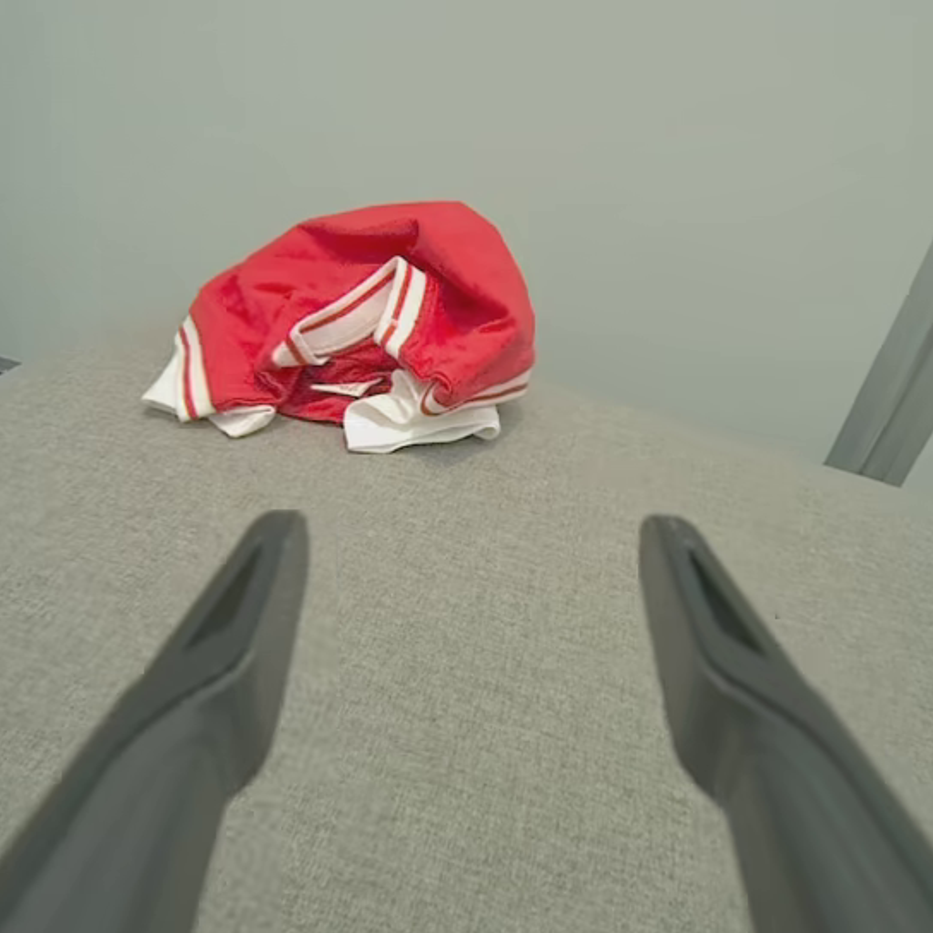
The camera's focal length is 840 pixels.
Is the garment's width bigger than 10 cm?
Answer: Yes.
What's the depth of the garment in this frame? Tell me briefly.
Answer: The camera is separated from the garment by 40.9 cm.
